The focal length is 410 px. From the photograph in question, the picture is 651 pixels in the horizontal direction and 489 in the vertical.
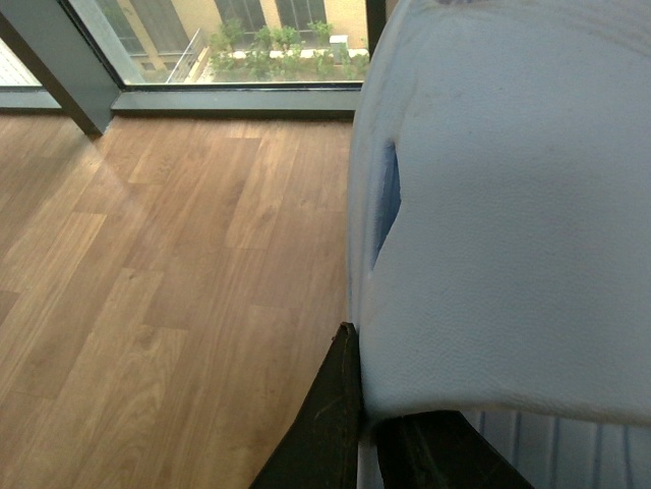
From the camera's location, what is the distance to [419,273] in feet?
0.235

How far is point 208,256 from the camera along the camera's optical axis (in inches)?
32.60

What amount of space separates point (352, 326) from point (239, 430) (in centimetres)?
61.3

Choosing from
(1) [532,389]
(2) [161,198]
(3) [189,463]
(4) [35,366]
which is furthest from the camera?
(2) [161,198]

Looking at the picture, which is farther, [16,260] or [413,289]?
[16,260]

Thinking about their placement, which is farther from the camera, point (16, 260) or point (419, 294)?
point (16, 260)

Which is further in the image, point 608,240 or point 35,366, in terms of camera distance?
point 35,366

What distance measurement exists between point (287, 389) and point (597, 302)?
63.2 centimetres

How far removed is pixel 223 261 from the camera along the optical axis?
2.675ft

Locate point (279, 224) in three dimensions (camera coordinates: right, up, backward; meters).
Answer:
(-0.094, 0.052, -0.845)

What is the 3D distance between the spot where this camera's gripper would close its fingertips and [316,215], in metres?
0.749

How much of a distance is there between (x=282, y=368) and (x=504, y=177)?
0.641 m

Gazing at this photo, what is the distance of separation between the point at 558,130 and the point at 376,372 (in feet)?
0.181

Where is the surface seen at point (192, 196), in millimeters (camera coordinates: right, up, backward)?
(-303, 123, -932)

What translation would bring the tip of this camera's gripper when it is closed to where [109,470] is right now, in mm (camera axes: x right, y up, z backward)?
(-344, -321, -524)

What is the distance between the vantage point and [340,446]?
61 mm

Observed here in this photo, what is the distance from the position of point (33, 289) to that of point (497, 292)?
1.026 m

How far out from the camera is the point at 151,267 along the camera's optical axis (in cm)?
83.6

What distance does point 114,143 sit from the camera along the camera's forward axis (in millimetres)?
1087

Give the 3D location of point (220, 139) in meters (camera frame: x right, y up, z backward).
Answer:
(-0.266, 0.282, -1.031)

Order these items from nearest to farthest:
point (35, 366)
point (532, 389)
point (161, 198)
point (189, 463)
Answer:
1. point (532, 389)
2. point (189, 463)
3. point (35, 366)
4. point (161, 198)

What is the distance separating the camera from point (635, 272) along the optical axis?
63 millimetres

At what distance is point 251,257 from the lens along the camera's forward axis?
809mm

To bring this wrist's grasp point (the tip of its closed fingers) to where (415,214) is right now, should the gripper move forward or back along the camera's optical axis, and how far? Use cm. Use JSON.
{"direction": "back", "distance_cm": 2.6}

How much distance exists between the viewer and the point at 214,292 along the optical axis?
0.776 m

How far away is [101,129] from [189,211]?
484 mm

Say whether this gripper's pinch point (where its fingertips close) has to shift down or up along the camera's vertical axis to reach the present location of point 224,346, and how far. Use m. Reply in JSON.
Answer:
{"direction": "down", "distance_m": 0.148}
